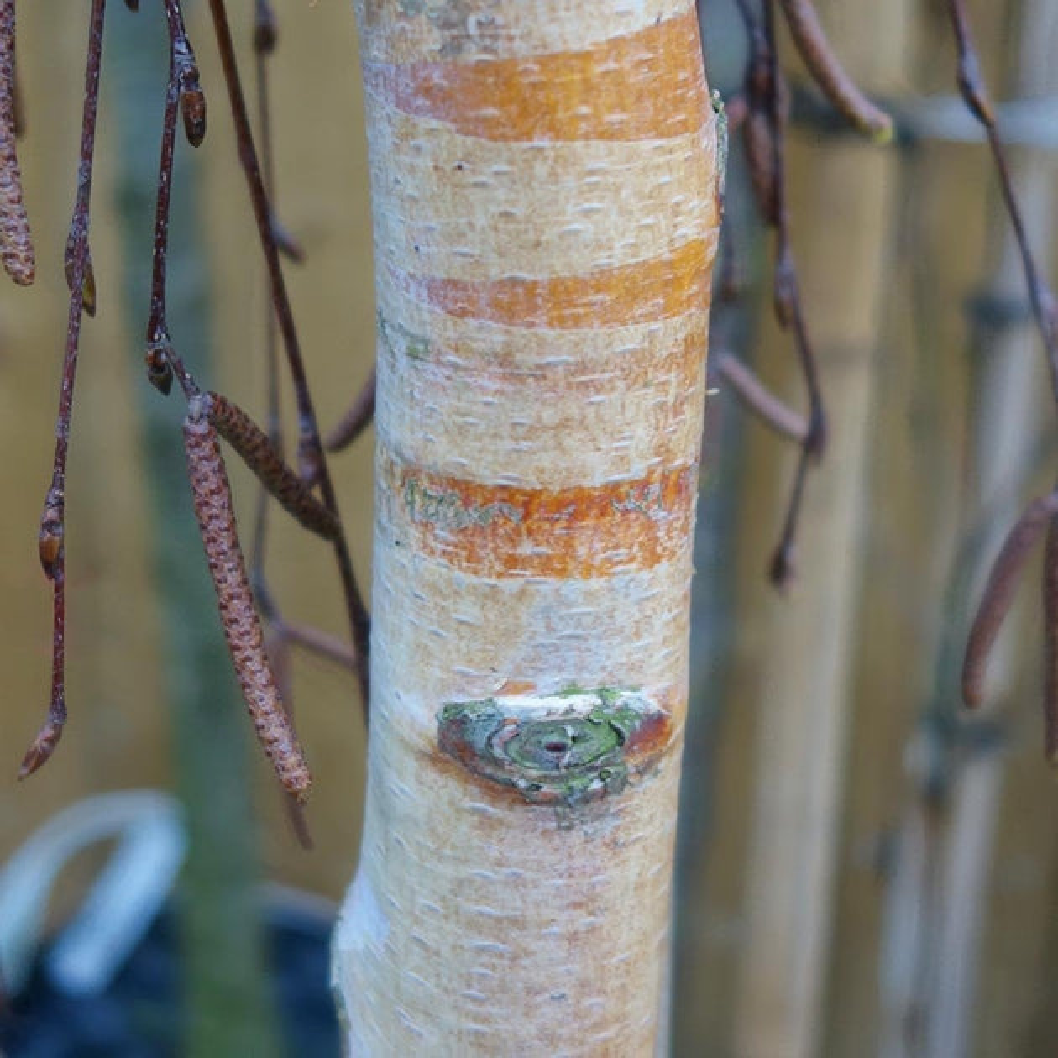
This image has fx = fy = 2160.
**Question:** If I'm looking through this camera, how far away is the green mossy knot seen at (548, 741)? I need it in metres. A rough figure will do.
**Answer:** 0.25 m

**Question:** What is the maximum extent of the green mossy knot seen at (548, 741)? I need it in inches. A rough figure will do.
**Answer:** 1 in

